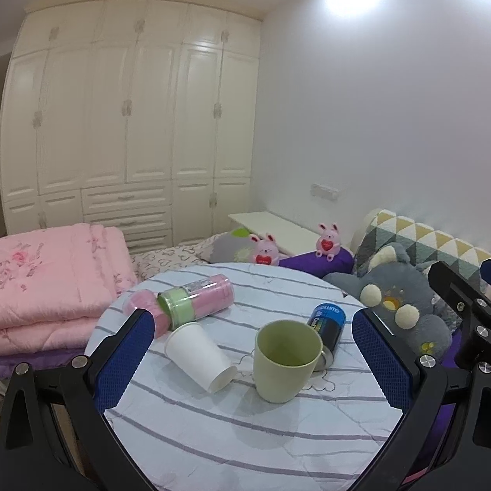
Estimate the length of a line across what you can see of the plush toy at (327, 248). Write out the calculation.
Real size ≈ 14.3 cm
Opposite edges: (327, 260), (329, 228)
Size in pixels = √((329 − 327)² + (260 − 228)²) = 32 px
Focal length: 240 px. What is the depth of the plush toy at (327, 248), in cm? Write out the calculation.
Distance from the camera = focal length × real size / size in pixels = 240 × 14.3 / 32 = 107.2 cm
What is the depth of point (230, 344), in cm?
36.8
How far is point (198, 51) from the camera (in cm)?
155.5
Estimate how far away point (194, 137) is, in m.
1.875
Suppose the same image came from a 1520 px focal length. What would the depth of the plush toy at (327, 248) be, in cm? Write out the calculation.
Distance from the camera = focal length × real size / size in pixels = 1520 × 14.3 / 32 = 679.2 cm
